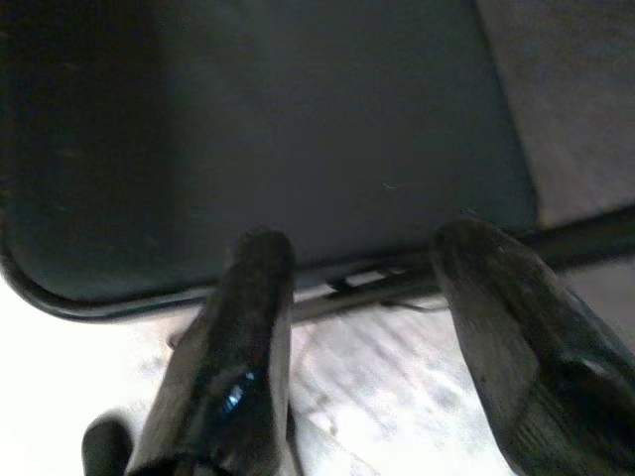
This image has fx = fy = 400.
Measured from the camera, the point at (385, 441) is 66 cm away.
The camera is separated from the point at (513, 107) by 39 cm.
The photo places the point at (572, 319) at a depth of 6 cm.
